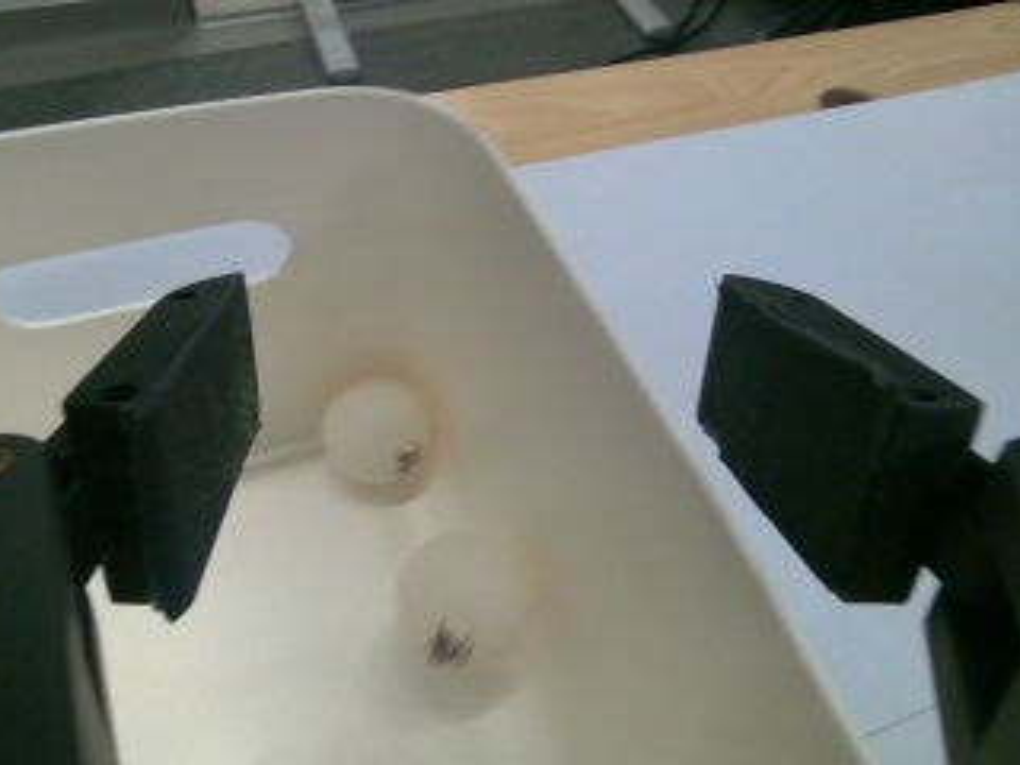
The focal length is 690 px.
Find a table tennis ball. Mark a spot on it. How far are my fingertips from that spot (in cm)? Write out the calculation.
Where the fingertips would meet: at (466, 352), depth ≈ 10.8 cm
Table tennis ball: at (374, 431), depth ≈ 27.5 cm
Forward = object depth − fingertip depth = 27.5 − 10.8 = 16.7 cm
Right of the fingertips ≈ -2.9 cm
Down from the fingertips ≈ 2.4 cm
Distance = √(forward² + right² + down²) = √(16.7² + (-2.9)² + 2.4²) = 17.1 cm
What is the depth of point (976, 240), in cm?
38.0
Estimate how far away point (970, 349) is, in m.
0.34
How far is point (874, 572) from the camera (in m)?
0.09
